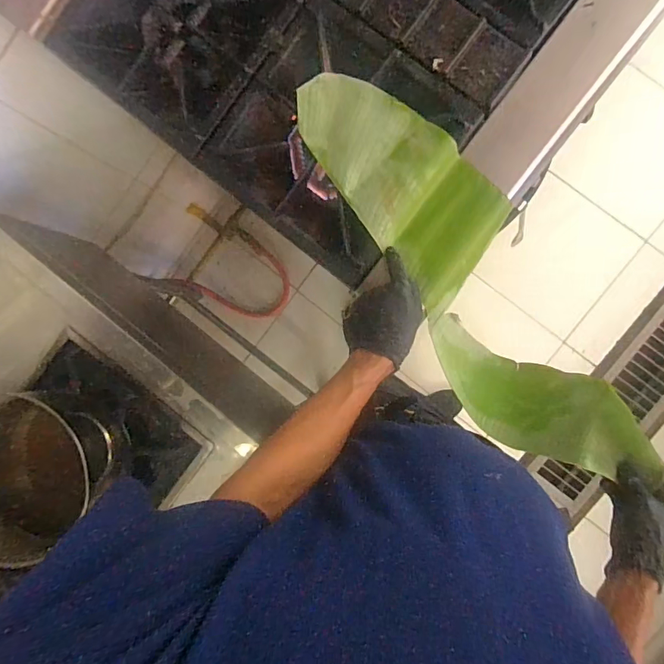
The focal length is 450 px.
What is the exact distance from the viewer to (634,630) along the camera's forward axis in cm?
44.2

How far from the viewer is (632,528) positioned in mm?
497

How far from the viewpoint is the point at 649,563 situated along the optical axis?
18.34 inches

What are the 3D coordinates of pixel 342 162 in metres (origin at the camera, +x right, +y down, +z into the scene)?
(0.018, -0.233, 0.628)

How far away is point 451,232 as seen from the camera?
2.041 ft

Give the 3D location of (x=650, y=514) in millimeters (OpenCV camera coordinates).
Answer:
(376, 215, 483)

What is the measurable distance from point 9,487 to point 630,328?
5.271ft

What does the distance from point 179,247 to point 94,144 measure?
1.518ft

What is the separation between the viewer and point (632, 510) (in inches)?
19.76

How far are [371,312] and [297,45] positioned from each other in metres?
0.41

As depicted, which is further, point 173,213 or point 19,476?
point 173,213

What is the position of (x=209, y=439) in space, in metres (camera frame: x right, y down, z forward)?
(-0.203, 0.185, 0.769)

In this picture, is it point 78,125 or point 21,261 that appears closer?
point 21,261

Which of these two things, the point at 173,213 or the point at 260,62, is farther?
the point at 173,213

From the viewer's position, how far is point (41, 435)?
844 millimetres

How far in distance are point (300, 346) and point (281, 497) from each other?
1061 millimetres

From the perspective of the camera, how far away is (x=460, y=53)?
61.3 cm

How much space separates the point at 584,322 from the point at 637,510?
1.01 metres

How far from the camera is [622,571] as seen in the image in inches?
19.21

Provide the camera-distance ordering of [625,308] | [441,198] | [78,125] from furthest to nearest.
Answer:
[625,308]
[78,125]
[441,198]

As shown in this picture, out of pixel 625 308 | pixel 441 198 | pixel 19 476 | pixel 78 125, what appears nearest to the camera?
pixel 441 198

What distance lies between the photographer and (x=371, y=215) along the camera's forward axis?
0.62m

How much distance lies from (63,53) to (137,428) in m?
0.59
